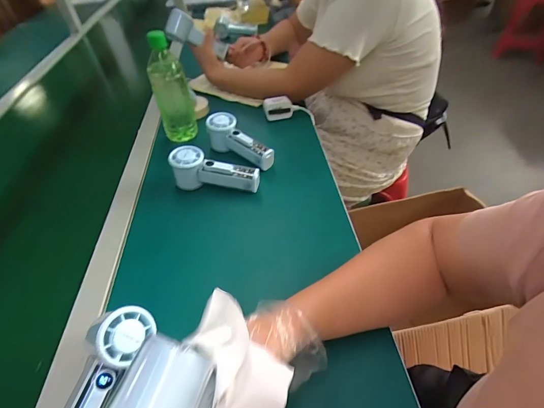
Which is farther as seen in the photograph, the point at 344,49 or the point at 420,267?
the point at 344,49

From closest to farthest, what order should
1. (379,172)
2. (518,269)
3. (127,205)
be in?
(518,269) → (127,205) → (379,172)

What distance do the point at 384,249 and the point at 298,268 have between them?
0.24 metres

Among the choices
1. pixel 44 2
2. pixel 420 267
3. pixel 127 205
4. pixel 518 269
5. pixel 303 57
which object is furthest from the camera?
pixel 44 2

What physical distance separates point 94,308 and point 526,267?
0.49 m

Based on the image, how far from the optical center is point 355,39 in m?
0.60

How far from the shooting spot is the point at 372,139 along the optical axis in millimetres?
814

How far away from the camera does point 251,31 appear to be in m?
1.10

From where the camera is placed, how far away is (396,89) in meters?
0.73

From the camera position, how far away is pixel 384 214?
933 millimetres

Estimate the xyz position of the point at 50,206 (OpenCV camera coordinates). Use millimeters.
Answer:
(-888, 11, 1257)

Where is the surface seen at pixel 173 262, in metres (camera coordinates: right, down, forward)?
(-0.182, 0.108, 0.577)

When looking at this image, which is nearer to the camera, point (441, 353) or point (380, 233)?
point (441, 353)

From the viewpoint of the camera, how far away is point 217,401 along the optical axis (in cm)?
23.8

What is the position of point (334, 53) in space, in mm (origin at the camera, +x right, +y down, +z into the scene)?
(126, -304, 634)

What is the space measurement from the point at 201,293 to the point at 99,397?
29.0 cm

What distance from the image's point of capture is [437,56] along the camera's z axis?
712mm

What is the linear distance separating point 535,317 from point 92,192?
1462 millimetres

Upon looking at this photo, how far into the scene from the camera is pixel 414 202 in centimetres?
92.7

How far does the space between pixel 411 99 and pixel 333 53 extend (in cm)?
25.8

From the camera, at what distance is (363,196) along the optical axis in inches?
37.09

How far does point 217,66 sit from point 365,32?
1.304 feet

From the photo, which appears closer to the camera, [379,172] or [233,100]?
[233,100]
